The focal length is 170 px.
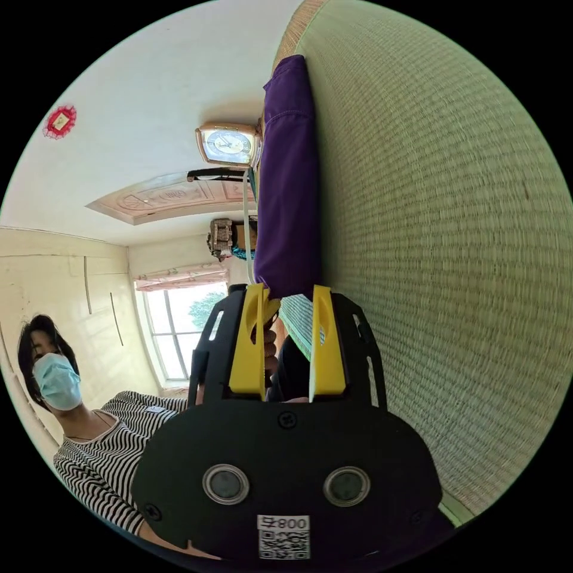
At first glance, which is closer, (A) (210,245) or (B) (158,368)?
(A) (210,245)

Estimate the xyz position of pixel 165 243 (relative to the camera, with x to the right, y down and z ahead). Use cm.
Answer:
(-203.0, -75.9, 225.3)

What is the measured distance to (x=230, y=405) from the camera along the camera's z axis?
0.05m

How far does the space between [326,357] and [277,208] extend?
0.14 m

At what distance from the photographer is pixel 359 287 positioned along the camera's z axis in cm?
12.4

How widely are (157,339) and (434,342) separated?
380.5 cm

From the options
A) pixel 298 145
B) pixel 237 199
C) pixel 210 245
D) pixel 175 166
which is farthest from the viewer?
pixel 210 245

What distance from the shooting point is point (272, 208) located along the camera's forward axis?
6.26 inches

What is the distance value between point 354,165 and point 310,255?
9.6 cm

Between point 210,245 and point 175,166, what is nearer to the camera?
point 175,166

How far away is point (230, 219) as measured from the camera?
1.88m

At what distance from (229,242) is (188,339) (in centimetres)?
211.8

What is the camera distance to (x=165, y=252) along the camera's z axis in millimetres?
2277

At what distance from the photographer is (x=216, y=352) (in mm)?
70

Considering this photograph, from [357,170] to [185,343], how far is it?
3535 millimetres

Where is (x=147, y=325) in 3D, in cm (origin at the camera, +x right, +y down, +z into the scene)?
(-271.9, 68.1, 247.5)

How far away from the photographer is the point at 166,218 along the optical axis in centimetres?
149.8

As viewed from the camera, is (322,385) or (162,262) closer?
(322,385)

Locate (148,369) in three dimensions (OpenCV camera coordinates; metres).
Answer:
(-2.755, 1.555, 2.366)

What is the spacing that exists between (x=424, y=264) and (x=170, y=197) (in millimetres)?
1852

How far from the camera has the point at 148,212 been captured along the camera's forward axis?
1.36 metres

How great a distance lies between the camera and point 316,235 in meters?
0.17

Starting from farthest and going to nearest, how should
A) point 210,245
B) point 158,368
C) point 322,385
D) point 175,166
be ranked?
point 158,368
point 210,245
point 175,166
point 322,385
